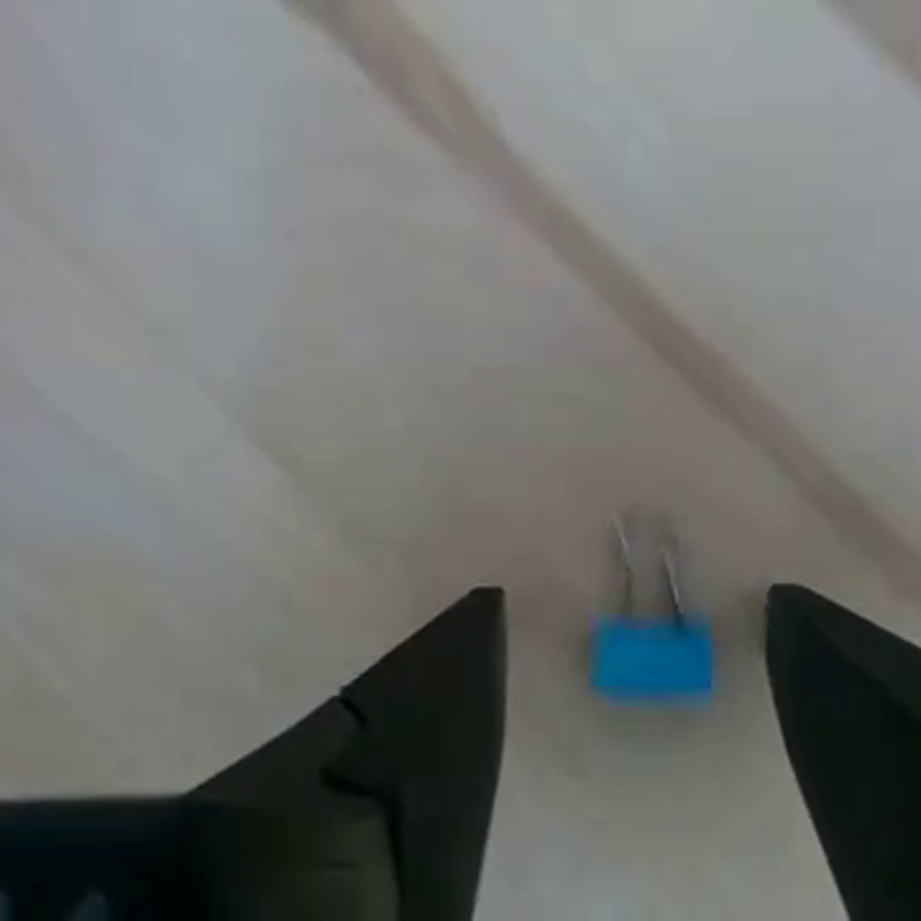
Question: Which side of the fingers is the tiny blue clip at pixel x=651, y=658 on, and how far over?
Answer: right by 0.3 centimeters

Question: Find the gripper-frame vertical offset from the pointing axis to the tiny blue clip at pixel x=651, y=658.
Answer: down by 0.7 centimeters

